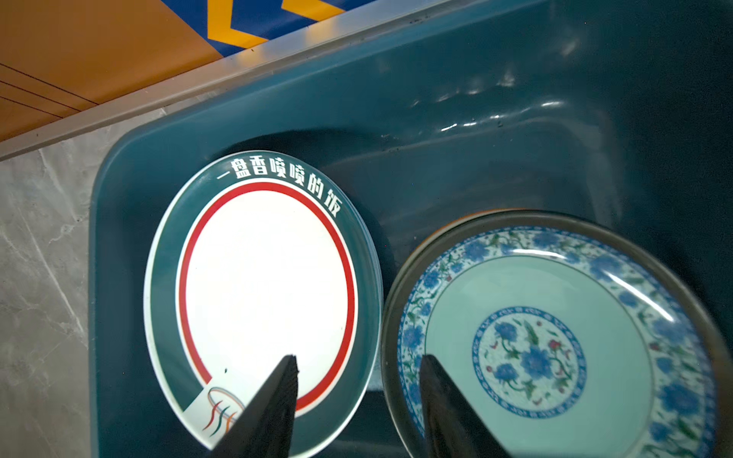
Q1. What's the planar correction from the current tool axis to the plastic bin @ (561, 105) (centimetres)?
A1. Move the gripper 12.3 cm right and 7.6 cm up.

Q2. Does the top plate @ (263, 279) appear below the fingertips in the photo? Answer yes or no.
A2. No.

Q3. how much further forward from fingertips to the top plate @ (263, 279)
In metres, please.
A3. Roughly 0.088 m ahead of the tips.

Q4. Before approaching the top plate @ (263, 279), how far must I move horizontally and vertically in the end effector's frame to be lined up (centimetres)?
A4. The alignment correction needed for the top plate @ (263, 279) in the end effector's frame is 6.7 cm left and 3.1 cm down.

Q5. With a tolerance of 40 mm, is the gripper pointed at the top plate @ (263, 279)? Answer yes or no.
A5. No

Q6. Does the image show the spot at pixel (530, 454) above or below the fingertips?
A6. In the image, the spot at pixel (530, 454) is below the fingertips.

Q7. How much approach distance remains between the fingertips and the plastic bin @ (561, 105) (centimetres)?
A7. About 10.3 cm.

